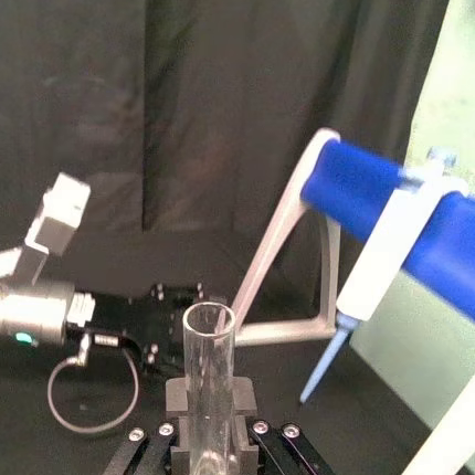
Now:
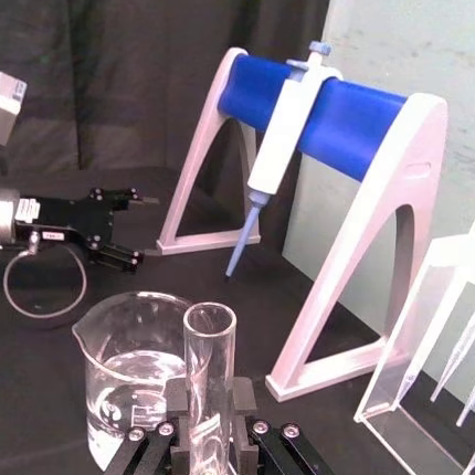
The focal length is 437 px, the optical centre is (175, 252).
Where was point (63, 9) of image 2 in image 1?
[140, 71]
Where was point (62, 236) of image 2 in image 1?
[116, 342]
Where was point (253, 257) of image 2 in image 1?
hidden
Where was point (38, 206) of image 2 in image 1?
[92, 304]
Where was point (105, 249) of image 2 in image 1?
[162, 363]
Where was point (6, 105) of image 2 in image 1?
[64, 217]
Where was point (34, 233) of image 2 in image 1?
[86, 337]
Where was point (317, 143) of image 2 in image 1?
[429, 265]
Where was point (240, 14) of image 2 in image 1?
[325, 76]
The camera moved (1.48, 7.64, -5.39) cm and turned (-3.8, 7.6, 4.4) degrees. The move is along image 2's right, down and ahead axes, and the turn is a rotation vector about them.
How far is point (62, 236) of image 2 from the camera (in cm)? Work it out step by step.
In image 1: (116, 342)
Lens distortion: small
Corrected for the turn = (116, 342) rotated by (3.8, -7.6, -4.4) degrees = (63, 321)
Disparity in y = 321 - 236 = 85 px
Pixels from centre = 321 - 252 = 69 px
Depth = (focal length * move down - pixels from centre * move ahead) / disparity = (437 * 7.64 - 69 * (-5.39)) / 85 = (3338.68 - (-371.91)) / 85 = 3710.59 / 85 = 43.7 cm
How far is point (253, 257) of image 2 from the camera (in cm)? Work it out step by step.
In image 1: hidden, so can't triangulate
Estimated depth ~ 63.9 cm
